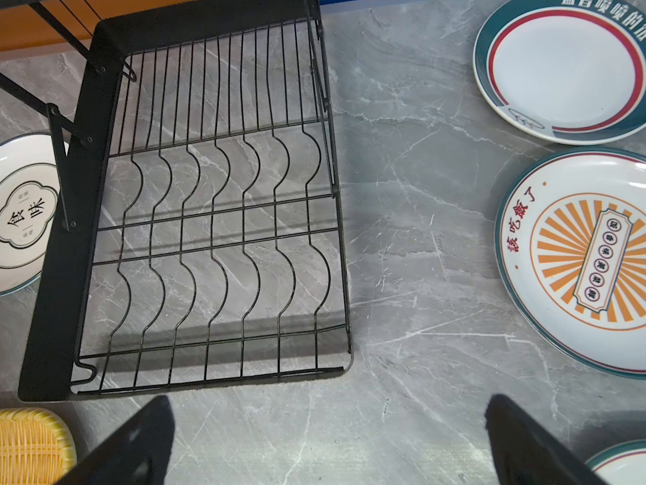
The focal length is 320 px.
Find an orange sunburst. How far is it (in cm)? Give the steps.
Position in the image: (619, 262)
Edges: (565, 310), (642, 213)
Size in pixels = sqrt((642 - 565)^2 + (310 - 213)^2) = 124 px
Real size ≈ 12.3 cm
Depth = focal length * real size / size in pixels = 320 * 12.3 / 124 = 31.7 cm
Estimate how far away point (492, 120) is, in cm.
36.8
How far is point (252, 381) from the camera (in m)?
0.296
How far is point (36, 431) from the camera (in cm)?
32.0
